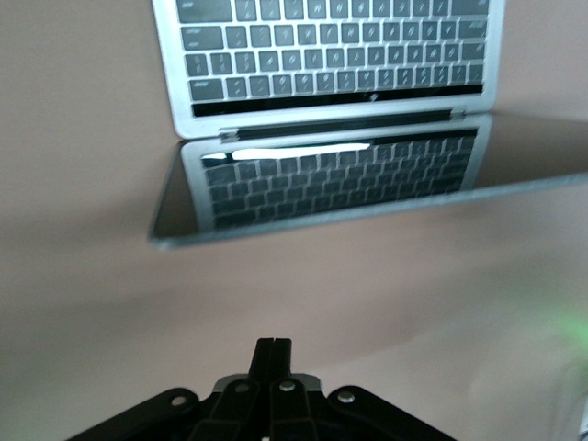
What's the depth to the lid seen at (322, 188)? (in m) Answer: 0.235m.
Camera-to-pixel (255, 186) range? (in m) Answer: 0.235m.
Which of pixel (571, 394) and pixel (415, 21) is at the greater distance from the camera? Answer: Pixel (571, 394).
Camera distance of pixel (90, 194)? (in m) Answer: 0.290m.
